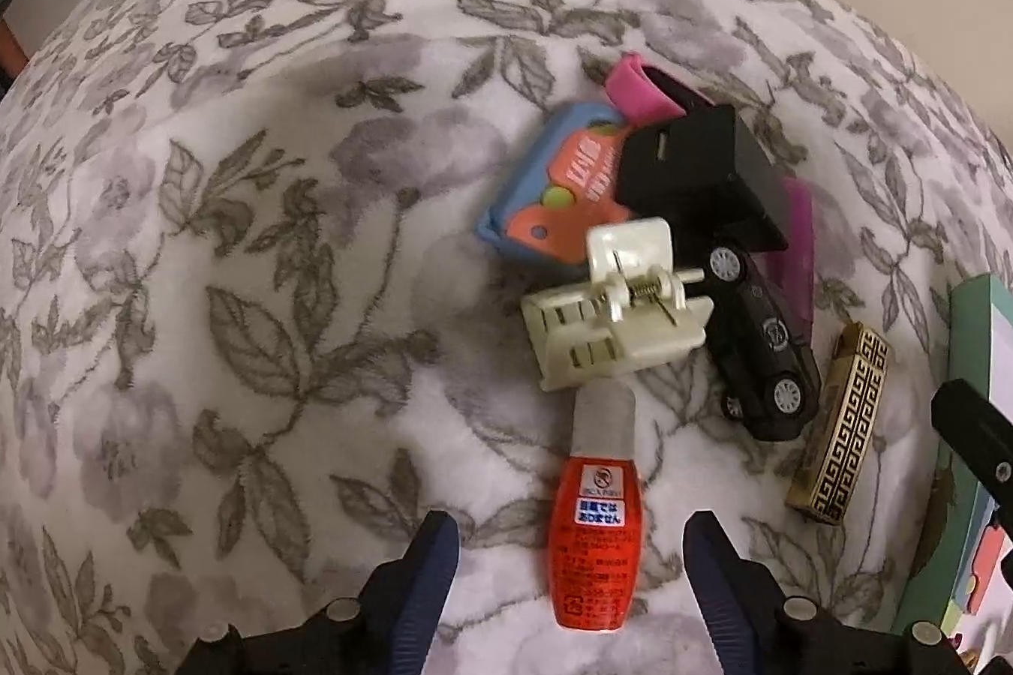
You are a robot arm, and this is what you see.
Query: Cropping slivers off the image's lower edge, which object is lost sooner, the red glue bottle at <597, 531> or the cream plastic block at <622, 322>?
Result: the red glue bottle
Query: With a gradient filter shading the lower part of the frame, which of the red glue bottle at <597, 531> or the cream plastic block at <622, 322> receives heavier shading?
Result: the red glue bottle
